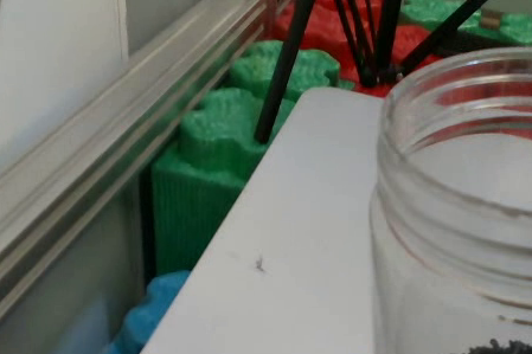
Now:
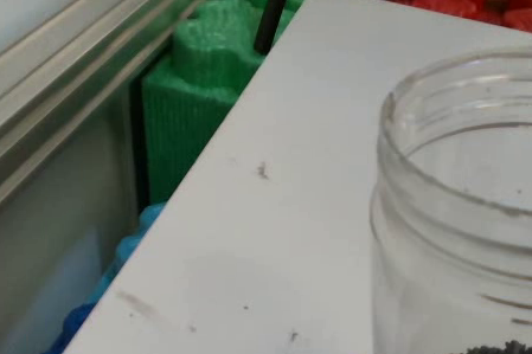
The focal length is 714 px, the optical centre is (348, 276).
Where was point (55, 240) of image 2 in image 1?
[67, 309]
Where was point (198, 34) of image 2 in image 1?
[203, 125]
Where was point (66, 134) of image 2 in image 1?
[85, 223]
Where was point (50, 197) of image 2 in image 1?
[64, 270]
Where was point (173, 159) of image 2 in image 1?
[179, 234]
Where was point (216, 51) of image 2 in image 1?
[220, 140]
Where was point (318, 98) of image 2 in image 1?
[311, 193]
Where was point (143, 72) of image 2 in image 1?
[153, 159]
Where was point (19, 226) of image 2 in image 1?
[36, 299]
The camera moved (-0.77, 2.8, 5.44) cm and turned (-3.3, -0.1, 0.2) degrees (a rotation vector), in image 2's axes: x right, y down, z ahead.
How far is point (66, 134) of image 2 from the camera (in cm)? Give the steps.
In image 1: (85, 223)
Lens distortion: small
With the camera's turn undone = (85, 223) rotated by (3.3, 0.1, -0.2) degrees = (85, 182)
Shift in y = 182 - 134 = 48 px
Pixels from centre = 182 - 276 = -94 px
Depth = (focal length * move down - pixels from centre * move ahead) / shift = (714 * 2.8 - (-94) * 5.44) / 48 = (1999.2 - (-511.36)) / 48 = 2510.56 / 48 = 52.3 cm
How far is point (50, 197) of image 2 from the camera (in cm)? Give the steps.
In image 1: (64, 270)
Lens distortion: small
With the camera's turn undone = (64, 270) rotated by (3.3, 0.1, -0.2) degrees = (65, 230)
Shift in y = 230 - 197 = 33 px
Pixels from centre = 230 - 276 = -46 px
Depth = (focal length * move down - pixels from centre * move ahead) / shift = (714 * 2.8 - (-46) * 5.44) / 33 = (1999.2 - (-250.24)) / 33 = 2249.44 / 33 = 68.2 cm
